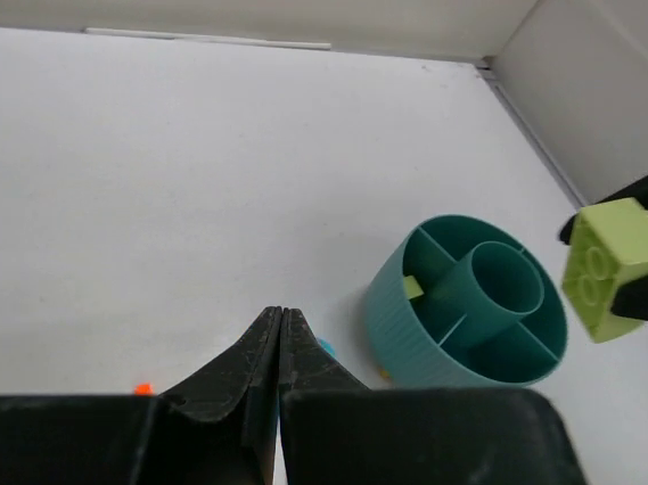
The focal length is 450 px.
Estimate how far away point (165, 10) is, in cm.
53.9
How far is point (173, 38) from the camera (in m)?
0.548
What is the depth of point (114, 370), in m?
0.328
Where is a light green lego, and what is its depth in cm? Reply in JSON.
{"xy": [614, 241], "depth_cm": 15.4}
